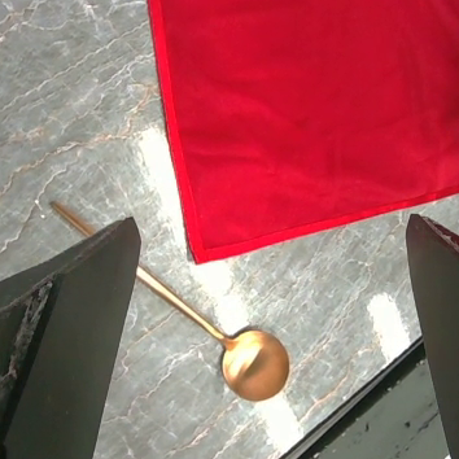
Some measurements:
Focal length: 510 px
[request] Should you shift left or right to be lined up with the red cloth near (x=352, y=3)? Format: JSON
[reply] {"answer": "right"}
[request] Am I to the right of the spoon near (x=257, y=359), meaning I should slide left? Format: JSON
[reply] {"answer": true}
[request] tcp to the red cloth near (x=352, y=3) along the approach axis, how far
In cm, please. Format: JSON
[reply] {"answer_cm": 29.1}
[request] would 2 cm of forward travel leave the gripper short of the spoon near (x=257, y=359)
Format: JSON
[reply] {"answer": true}
